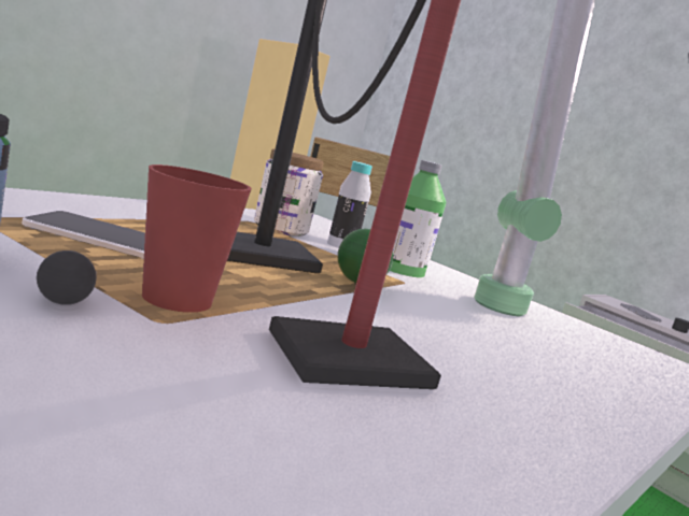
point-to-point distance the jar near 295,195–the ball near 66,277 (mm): 480
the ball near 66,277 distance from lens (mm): 412
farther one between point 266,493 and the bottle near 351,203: bottle near 351,203
